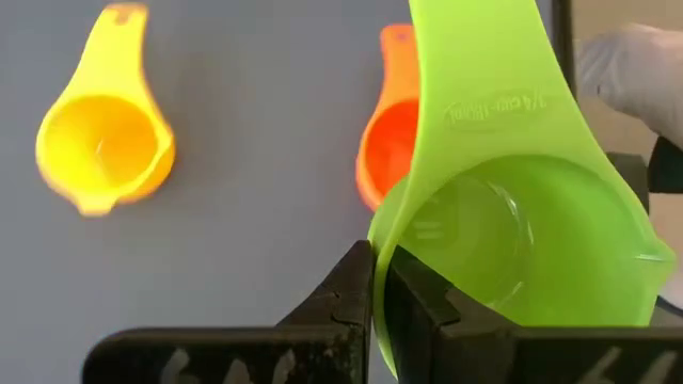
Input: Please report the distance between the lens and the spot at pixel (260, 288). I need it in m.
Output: Estimated at 0.24 meters.
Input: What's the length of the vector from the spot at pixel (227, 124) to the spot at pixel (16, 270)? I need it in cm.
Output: 17 centimeters
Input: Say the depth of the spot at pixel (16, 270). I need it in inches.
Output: I'd say 9 inches.
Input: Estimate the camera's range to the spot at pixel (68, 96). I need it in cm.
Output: Roughly 21 centimeters from the viewpoint.
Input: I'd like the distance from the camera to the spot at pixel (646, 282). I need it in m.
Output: The camera is 0.10 meters from the spot at pixel (646, 282).
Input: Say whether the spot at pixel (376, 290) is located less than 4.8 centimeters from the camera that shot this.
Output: nope
